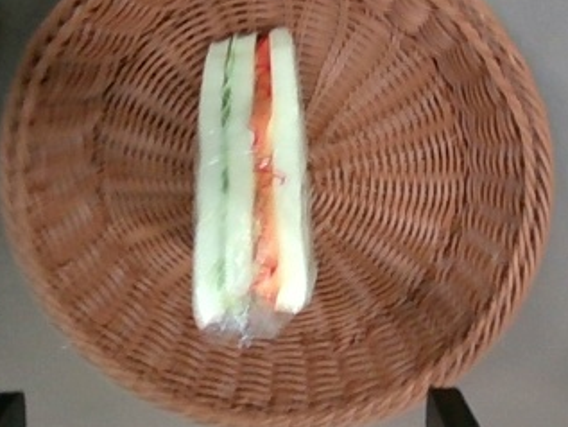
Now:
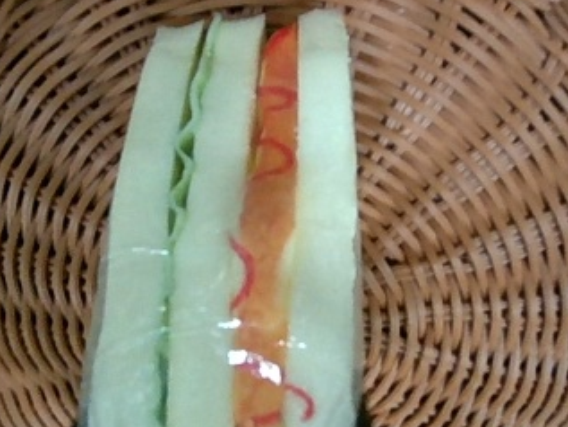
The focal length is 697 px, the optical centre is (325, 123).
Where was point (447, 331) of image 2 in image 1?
[361, 174]
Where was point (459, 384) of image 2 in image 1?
[372, 201]
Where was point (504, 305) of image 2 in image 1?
[387, 158]
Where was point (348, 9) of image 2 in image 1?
[295, 24]
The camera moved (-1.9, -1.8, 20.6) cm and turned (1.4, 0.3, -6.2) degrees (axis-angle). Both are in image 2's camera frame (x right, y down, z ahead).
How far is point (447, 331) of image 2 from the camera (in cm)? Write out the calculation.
Match in image 1: (361, 174)
Lens distortion: small
With the camera's turn undone = (361, 174) rotated by (-1.4, -0.3, 6.2) degrees = (351, 195)
Parallax in y = 195 - 331 = -136 px
Pixels from centre = 195 - 123 = 72 px
Depth = (focal length × move down - pixels from centre × move ahead) / parallax = (697 × (-1.8) - 72 × 20.6) / (-136) = (-1254.6 - 1483.2) / (-136) = -2737.8 / (-136) = 20.1 cm
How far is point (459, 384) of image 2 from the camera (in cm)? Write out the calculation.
Match in image 1: (372, 201)
Lens distortion: small
With the camera's turn undone = (372, 201) rotated by (-1.4, -0.3, 6.2) degrees = (359, 223)
Parallax in y = 223 - 384 = -161 px
Pixels from centre = 223 - 123 = 100 px
Depth = (focal length × move down - pixels from centre × move ahead) / parallax = (697 × (-1.8) - 100 × 20.6) / (-161) = (-1254.6 - 2060) / (-161) = -3314.6 / (-161) = 20.6 cm
